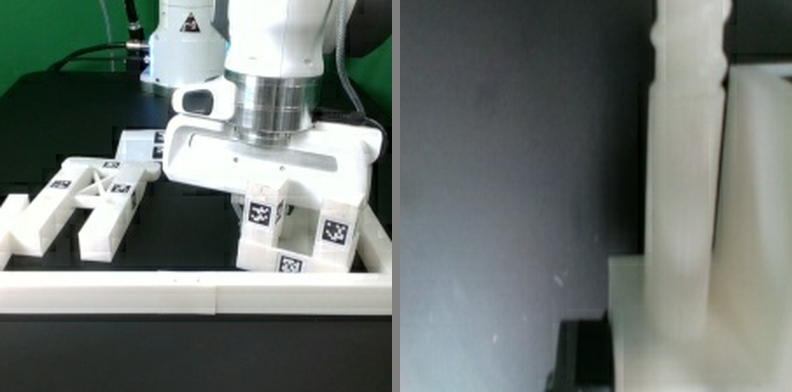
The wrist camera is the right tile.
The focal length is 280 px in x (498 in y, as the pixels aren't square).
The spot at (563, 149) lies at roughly 84 millimetres from the camera.
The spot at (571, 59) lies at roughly 78 millimetres from the camera.
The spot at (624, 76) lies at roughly 79 millimetres from the camera.
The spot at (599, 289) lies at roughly 95 millimetres from the camera.
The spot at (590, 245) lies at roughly 91 millimetres from the camera.
